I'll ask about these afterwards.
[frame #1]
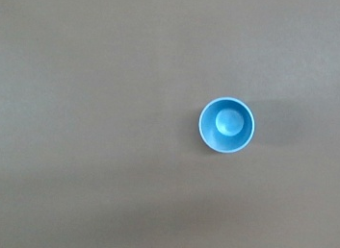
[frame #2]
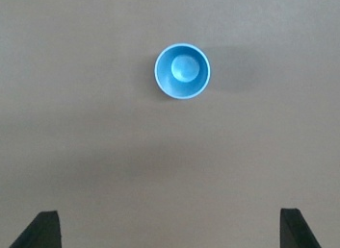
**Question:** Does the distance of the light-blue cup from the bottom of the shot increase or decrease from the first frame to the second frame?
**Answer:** increase

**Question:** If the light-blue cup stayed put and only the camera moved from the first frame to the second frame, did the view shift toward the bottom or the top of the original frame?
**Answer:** the bottom

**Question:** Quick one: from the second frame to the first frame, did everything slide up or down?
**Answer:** down

